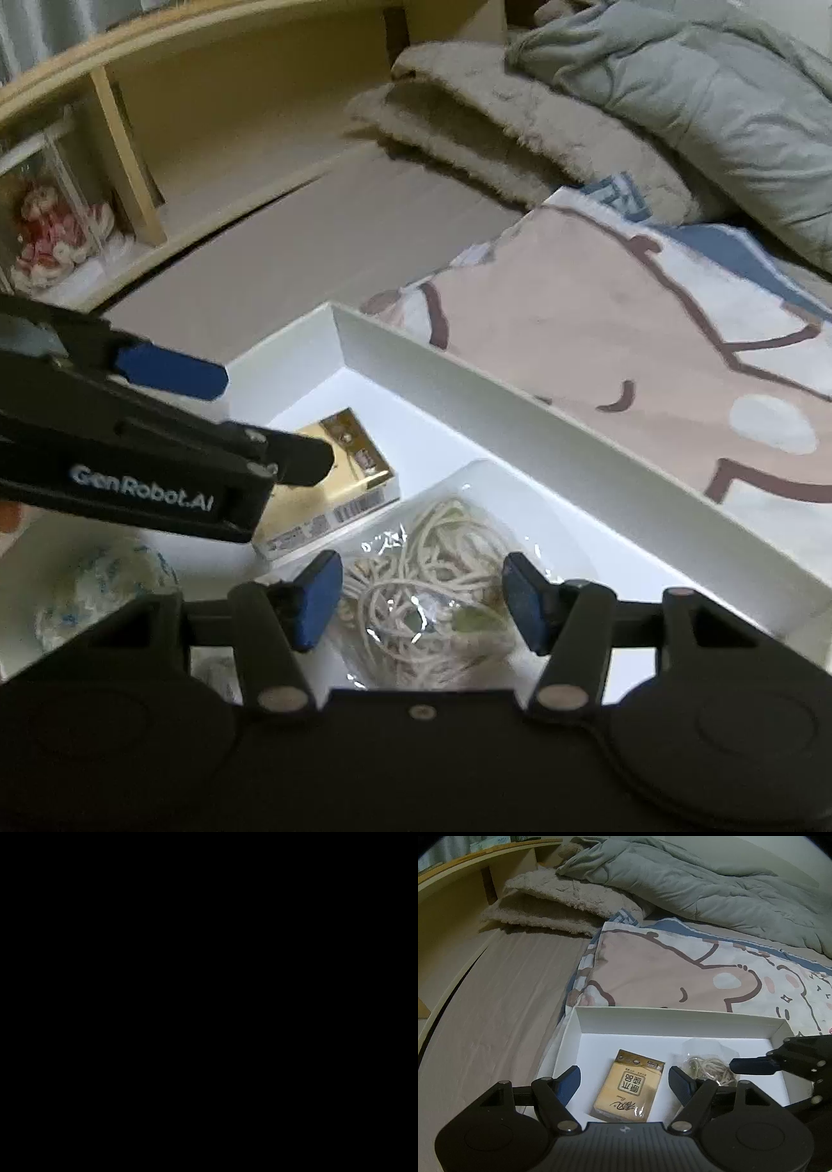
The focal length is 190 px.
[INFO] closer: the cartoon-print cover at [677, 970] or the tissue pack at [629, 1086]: the tissue pack
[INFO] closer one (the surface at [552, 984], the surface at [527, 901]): the surface at [552, 984]
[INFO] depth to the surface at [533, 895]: 39 centimeters
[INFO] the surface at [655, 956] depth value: 36 centimeters
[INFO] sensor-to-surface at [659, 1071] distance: 20 centimeters
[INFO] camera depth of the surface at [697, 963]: 37 centimeters
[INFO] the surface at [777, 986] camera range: 33 centimeters
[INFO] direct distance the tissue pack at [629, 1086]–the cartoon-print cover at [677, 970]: 25 centimeters
